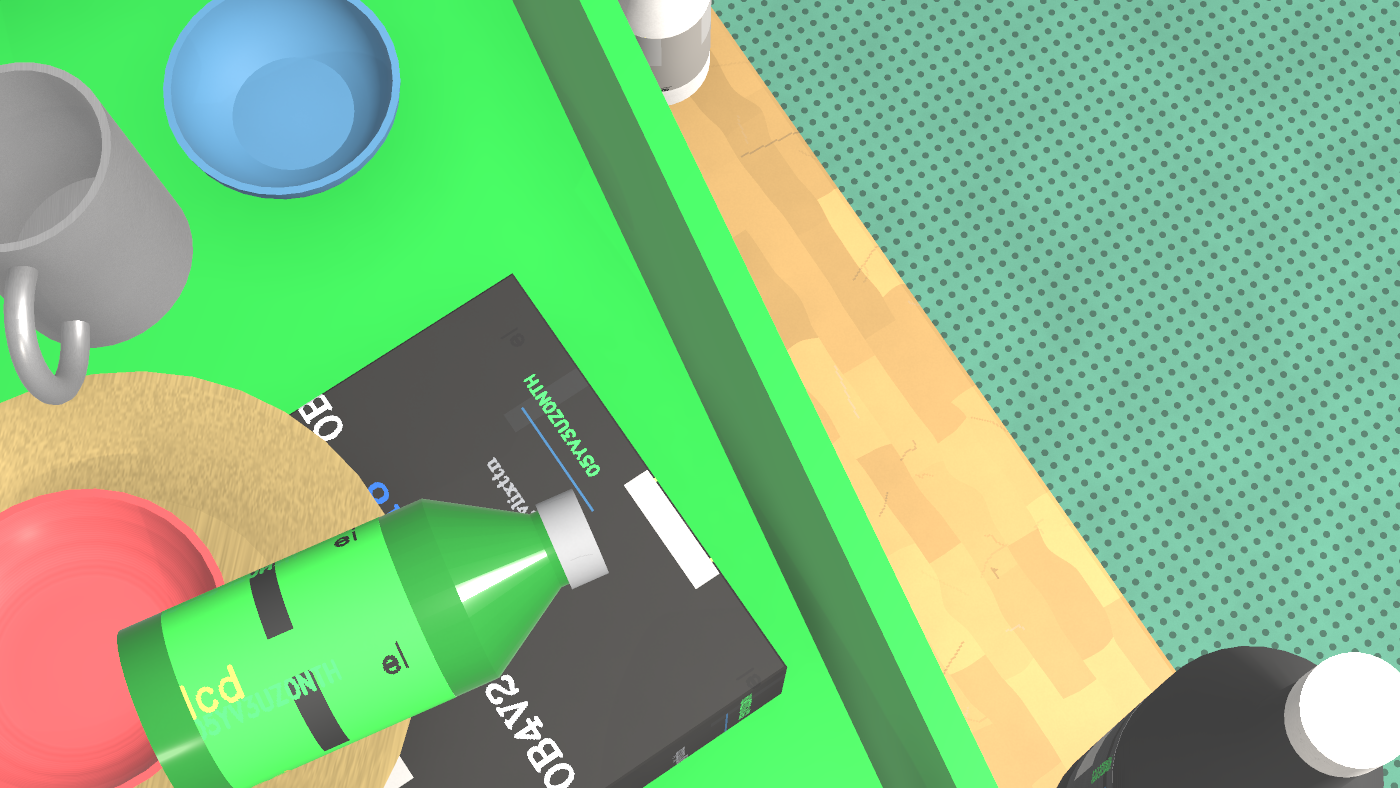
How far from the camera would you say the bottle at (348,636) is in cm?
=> 76 centimeters.
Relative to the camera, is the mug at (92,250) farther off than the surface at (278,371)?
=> No.
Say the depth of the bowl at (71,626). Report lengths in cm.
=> 85 centimeters.
